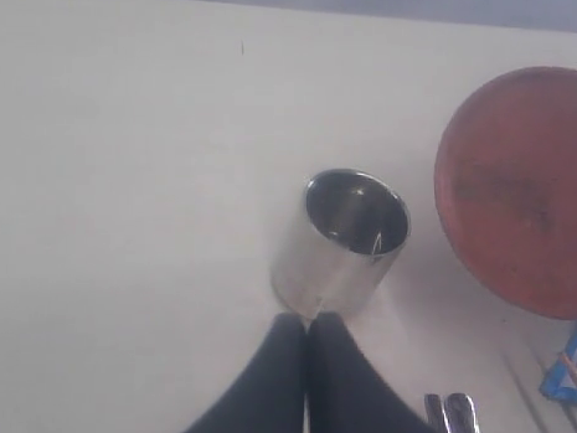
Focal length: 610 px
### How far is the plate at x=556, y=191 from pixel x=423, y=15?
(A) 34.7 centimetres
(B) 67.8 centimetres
(B)

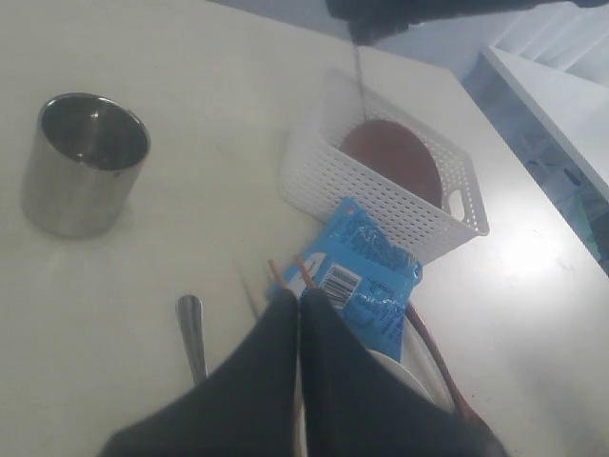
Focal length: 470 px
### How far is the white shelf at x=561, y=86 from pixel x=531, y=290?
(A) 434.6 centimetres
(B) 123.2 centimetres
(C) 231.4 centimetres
(B)

